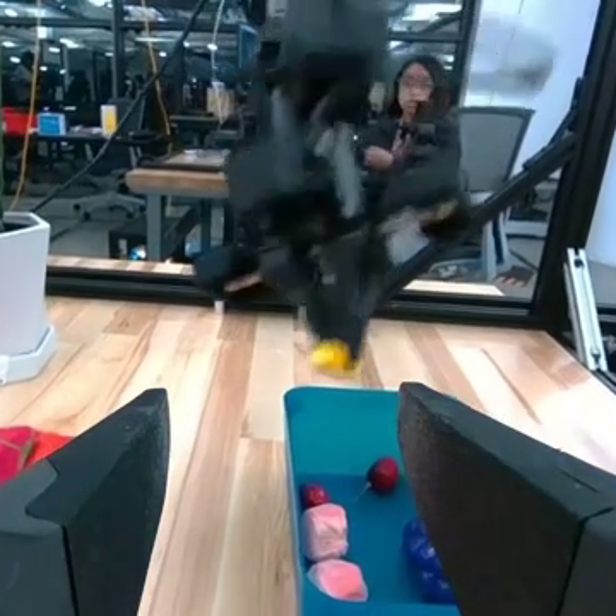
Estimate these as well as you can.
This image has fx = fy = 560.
In the picture, does the cherry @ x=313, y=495 sit to the left or to the right of the jaws of the gripper?
(1) right (2) left
1
So the gripper's too close to the cherry — which way should it move in the image, up or down?
(1) down (2) up
2
